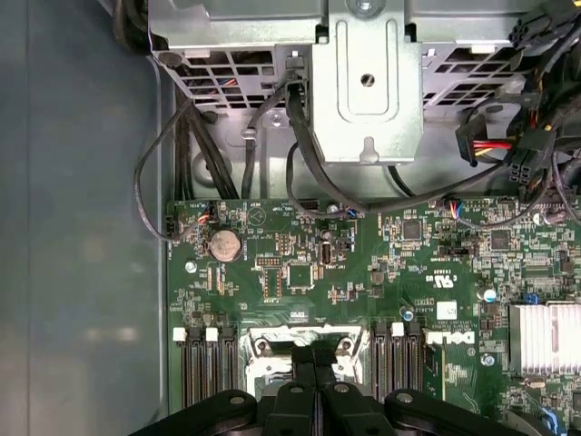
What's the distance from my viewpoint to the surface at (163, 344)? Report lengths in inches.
roughly 9.2 in
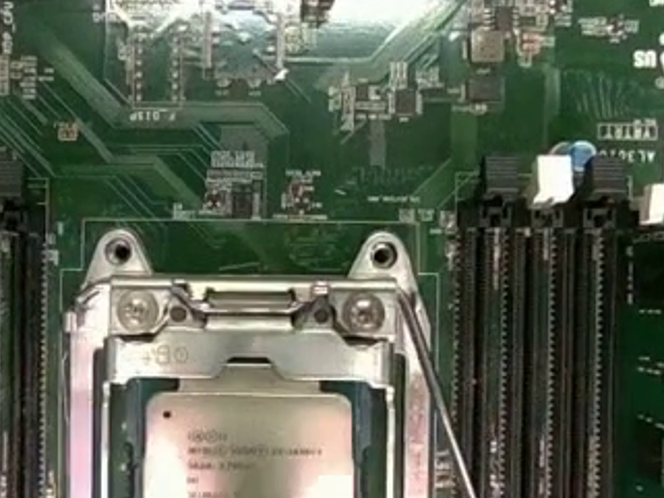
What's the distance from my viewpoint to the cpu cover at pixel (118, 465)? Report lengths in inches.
roughly 6.5 in
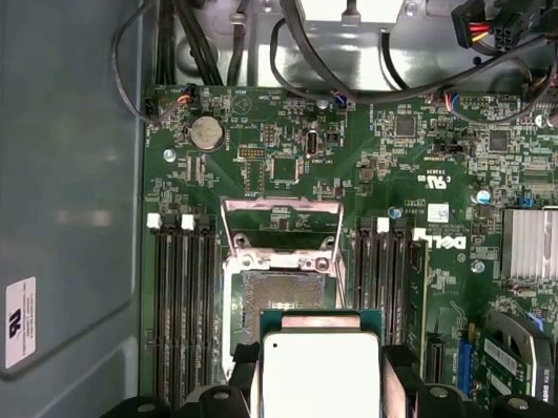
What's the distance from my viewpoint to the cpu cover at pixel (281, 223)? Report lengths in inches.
roughly 10.3 in
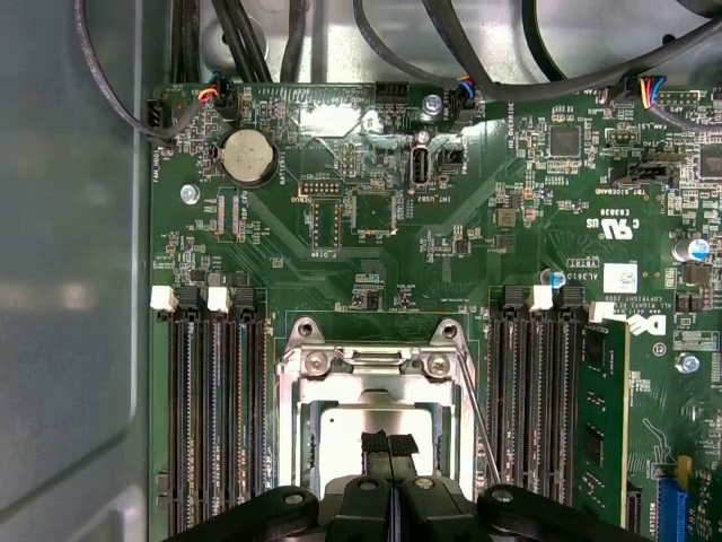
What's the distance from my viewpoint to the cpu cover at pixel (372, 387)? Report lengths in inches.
roughly 6.6 in
